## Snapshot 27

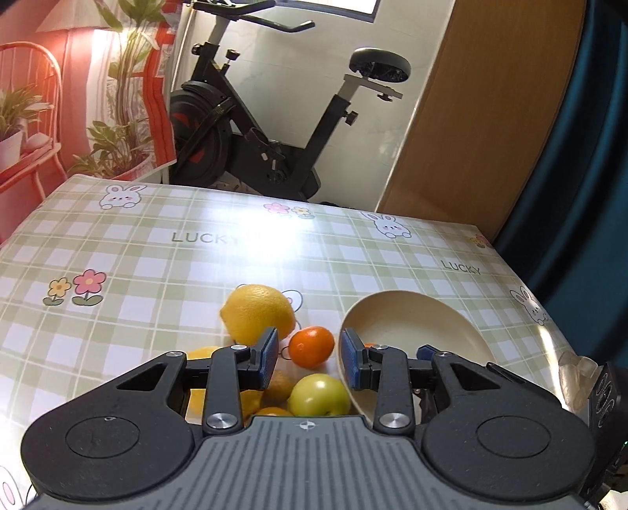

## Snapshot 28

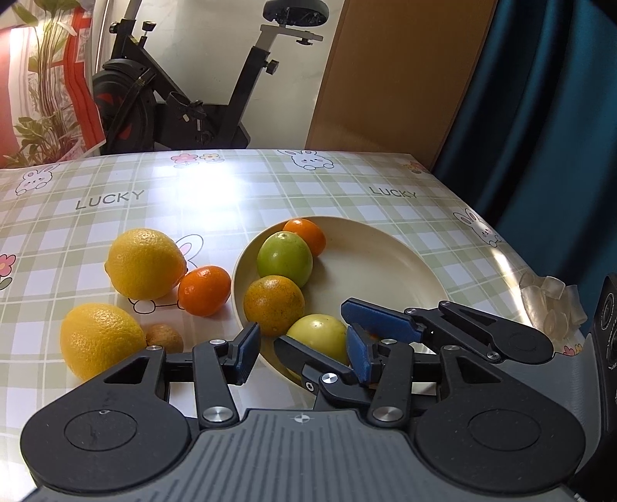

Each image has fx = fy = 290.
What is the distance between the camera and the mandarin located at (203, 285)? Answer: Around 19.8 centimeters.
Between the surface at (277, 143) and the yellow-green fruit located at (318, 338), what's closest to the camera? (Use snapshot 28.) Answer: The yellow-green fruit located at (318, 338).
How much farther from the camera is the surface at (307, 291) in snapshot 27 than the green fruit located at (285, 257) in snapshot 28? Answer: 11.9 centimeters.
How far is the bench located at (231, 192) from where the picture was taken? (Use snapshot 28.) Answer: Around 34.2 centimeters.
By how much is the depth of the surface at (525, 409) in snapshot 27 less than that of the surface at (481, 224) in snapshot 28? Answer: 38.9 centimeters.
